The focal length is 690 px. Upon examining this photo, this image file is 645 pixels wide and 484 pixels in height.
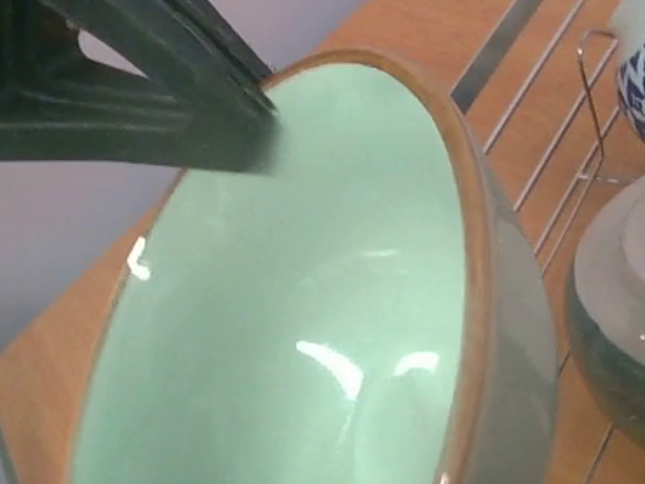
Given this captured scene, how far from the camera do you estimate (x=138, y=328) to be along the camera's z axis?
160 millimetres

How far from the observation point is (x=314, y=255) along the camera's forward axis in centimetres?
15.1

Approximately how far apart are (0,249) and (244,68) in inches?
22.12

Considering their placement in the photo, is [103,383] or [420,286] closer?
[420,286]

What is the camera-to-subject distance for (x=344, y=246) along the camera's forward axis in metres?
0.15

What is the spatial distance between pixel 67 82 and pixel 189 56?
45 mm

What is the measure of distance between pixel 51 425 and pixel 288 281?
0.41 m

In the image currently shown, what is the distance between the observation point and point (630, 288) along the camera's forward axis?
210 mm

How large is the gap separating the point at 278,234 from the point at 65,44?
7.2 cm

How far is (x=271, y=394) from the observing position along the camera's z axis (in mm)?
154

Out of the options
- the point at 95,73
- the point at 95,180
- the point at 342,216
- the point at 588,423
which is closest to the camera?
the point at 342,216

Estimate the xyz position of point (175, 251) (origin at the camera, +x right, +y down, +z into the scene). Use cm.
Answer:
(-3.3, 0.2, 16.0)

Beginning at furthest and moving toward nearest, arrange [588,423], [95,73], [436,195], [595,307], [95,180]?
1. [95,180]
2. [588,423]
3. [595,307]
4. [95,73]
5. [436,195]

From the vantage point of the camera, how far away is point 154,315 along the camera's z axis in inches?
6.29

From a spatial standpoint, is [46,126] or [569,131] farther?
[569,131]

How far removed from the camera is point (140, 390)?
0.16 m

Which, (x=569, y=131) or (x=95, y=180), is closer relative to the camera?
(x=569, y=131)

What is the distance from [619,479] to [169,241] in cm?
20.1

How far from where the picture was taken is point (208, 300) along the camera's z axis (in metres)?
0.16

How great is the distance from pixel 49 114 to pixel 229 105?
4.1 centimetres

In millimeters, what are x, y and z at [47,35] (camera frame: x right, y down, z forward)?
(-62, -47, 168)

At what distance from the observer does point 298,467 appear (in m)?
0.14

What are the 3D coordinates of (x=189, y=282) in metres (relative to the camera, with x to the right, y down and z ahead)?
(-0.030, 0.010, 0.159)
